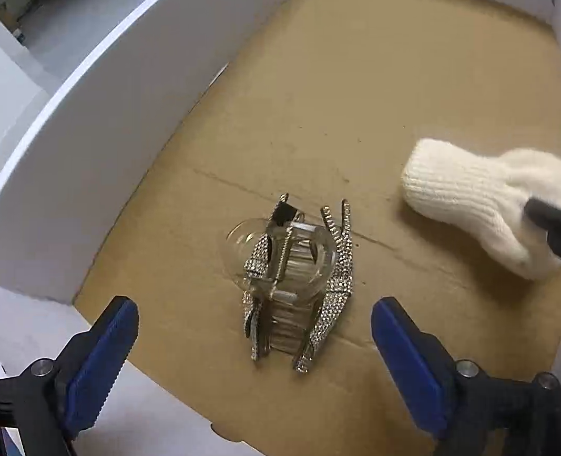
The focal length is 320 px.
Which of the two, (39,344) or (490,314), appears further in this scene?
(490,314)

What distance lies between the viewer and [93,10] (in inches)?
65.86

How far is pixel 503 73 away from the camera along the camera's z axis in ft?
0.611

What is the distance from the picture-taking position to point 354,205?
0.177 m

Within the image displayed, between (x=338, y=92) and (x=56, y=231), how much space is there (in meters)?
0.204

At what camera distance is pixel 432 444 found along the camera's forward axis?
119 mm

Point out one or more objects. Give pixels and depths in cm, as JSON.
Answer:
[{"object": "box", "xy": [134, 58], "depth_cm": 15.7}]

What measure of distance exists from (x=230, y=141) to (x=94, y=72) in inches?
3.94

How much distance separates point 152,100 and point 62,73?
174.8 cm

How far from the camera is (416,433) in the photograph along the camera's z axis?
0.124 metres

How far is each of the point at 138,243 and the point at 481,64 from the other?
0.939 feet

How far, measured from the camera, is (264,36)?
247mm

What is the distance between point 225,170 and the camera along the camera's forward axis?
203mm

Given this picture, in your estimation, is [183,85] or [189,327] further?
[183,85]

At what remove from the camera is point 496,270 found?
0.473 ft

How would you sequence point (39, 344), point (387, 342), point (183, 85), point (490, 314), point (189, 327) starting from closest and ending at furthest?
point (387, 342) < point (39, 344) < point (490, 314) < point (189, 327) < point (183, 85)

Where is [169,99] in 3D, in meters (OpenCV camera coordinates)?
(-0.075, -0.088, 0.200)

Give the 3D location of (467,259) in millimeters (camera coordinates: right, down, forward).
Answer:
(99, 17, 151)
